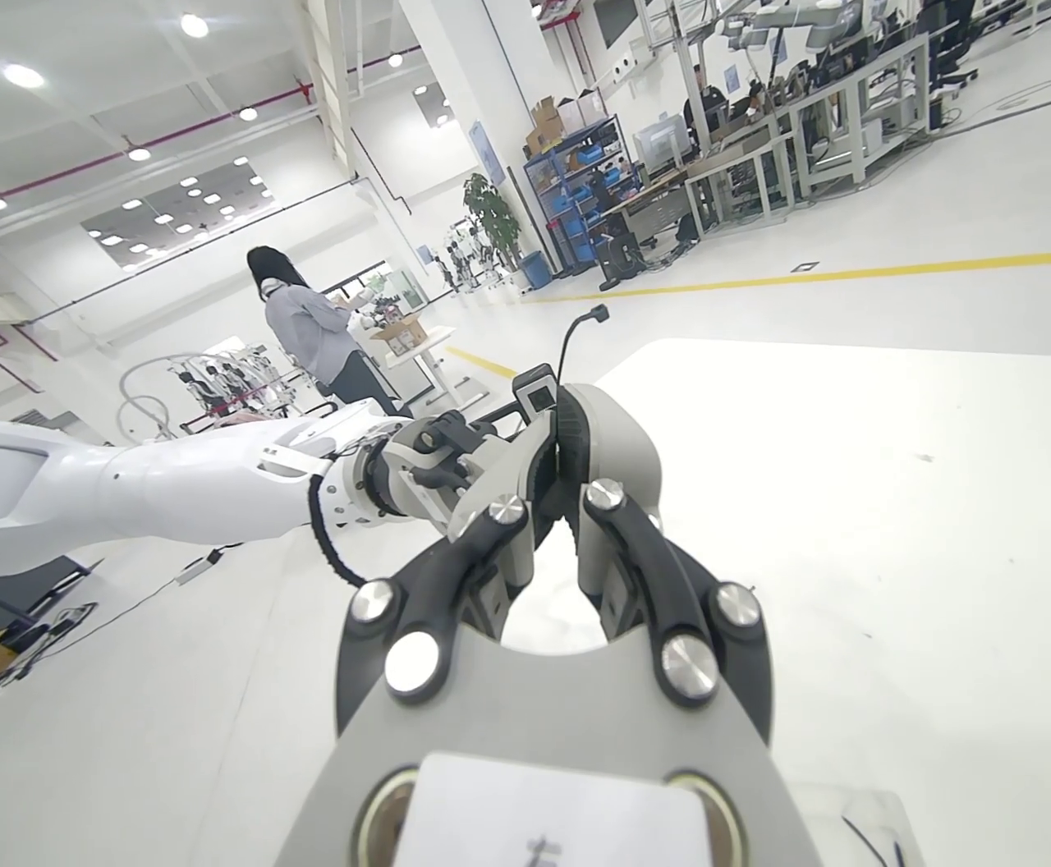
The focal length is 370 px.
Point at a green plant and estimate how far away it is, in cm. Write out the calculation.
Pixel: (483, 199)
Edges: (468, 179), (520, 254)
Size in the image = √((520 − 468)² + (254 − 179)²) = 91 px
Actual size ≈ 127.3 cm
Depth = focal length × actual size / size in the image = 370 × 127.3 / 91 = 517.6 cm
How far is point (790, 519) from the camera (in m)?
0.347
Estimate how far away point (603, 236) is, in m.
4.156
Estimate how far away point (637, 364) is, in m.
0.753
